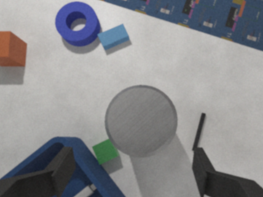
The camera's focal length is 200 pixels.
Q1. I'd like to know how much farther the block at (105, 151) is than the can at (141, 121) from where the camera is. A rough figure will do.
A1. 9 centimetres.

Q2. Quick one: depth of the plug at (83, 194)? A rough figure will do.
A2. I'd say 28 centimetres.

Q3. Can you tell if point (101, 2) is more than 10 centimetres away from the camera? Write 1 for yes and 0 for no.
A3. 1

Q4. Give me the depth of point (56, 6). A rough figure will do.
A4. Maybe 36 centimetres.

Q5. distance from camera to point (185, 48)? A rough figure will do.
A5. Its depth is about 32 centimetres.

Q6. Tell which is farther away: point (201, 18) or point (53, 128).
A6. Point (201, 18) is the more distant one.

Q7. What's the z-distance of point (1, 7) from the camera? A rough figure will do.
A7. The depth is 37 centimetres.

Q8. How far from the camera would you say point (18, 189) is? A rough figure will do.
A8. Looks like 11 centimetres.

